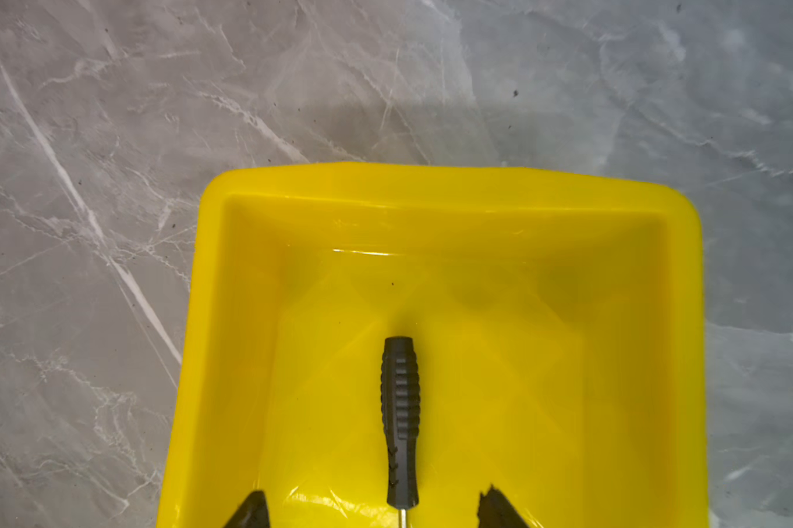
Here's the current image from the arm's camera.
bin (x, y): column 434, row 183
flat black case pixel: Flat black case not visible.
